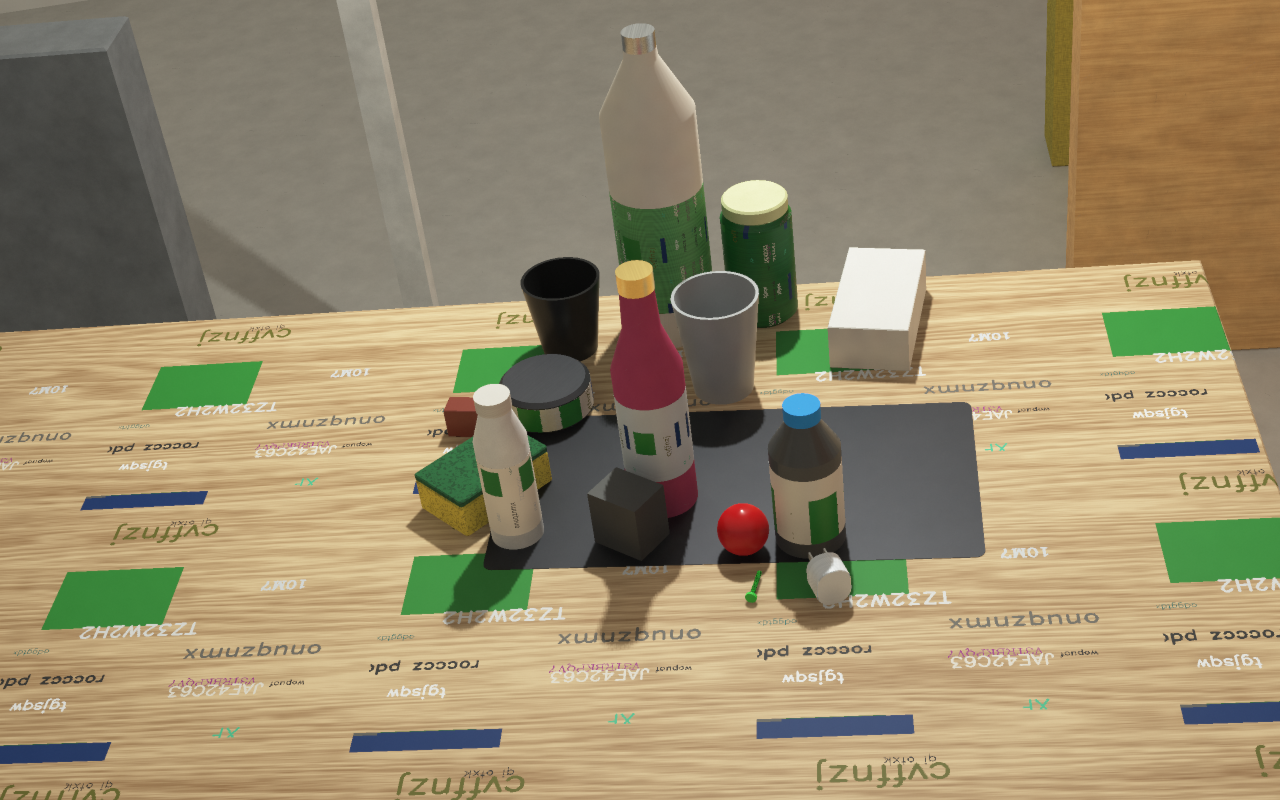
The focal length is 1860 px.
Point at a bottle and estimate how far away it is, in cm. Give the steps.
Position in the image: (651, 393)
Edge pixels: (614, 394), (685, 384)
Size in pixels = √((685 - 614)² + (394 - 384)²) = 72 px
Real size ≈ 5.9 cm
Distance from the camera = focal length × real size / size in pixels = 1860 × 5.9 / 72 = 152.4 cm
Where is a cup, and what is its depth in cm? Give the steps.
Position in the image: (718, 339)
Edge pixels: (715, 271), (715, 403)
Size in pixels = 403 - 271 = 132 px
Real size ≈ 12.1 cm
Distance from the camera = focal length × real size / size in pixels = 1860 × 12.1 / 132 = 170.5 cm
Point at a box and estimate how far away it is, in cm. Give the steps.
Position in the image: (877, 309)
Edge pixels: (833, 306), (921, 310)
Size in pixels = √((921 - 833)² + (310 - 306)²) = 88 px
Real size ≈ 8.1 cm
Distance from the camera = focal length × real size / size in pixels = 1860 × 8.1 / 88 = 171.2 cm
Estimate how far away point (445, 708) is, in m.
1.429
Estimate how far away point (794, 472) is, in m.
1.471
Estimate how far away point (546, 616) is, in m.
1.501
